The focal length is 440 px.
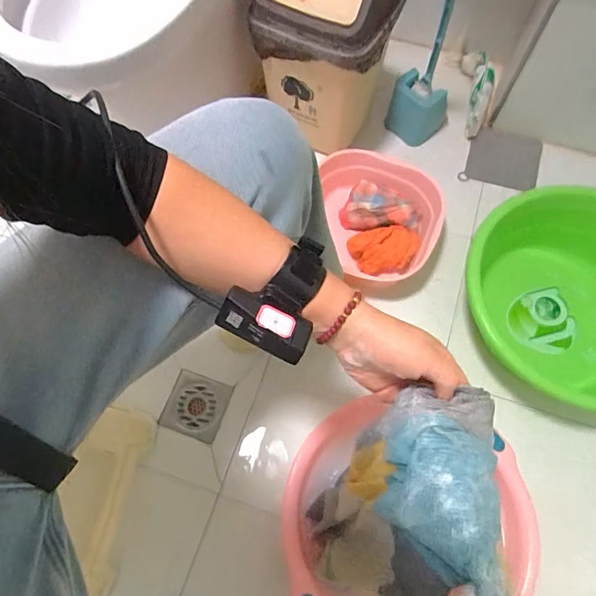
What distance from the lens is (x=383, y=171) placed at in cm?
89.5

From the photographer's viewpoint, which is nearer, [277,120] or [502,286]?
[277,120]

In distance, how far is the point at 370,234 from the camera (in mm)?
862

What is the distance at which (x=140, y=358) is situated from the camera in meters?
0.397

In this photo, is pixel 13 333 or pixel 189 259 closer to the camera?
pixel 189 259

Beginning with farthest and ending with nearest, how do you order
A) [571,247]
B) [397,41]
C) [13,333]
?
[397,41] → [571,247] → [13,333]

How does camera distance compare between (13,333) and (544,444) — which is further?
(544,444)

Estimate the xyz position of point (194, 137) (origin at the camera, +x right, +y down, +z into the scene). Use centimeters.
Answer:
(-8.9, -13.8, 38.2)

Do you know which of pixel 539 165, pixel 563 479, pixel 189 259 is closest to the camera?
pixel 189 259

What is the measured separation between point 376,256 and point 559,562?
0.578 meters

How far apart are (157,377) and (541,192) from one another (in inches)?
30.01

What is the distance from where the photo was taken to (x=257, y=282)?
0.345 m

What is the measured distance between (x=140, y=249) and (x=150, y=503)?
538mm

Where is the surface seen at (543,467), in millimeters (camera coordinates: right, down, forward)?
(414, 286, 751)

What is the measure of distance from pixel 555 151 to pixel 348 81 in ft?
1.808

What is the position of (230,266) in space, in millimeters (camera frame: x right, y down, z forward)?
(-51, -24, 336)

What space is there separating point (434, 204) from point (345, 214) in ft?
0.585

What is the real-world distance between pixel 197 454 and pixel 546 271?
729 millimetres

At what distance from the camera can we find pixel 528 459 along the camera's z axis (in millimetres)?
757

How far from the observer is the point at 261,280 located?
0.345 m

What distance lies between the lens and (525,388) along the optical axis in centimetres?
79.0

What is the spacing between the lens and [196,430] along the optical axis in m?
0.763

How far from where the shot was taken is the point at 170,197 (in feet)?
1.070
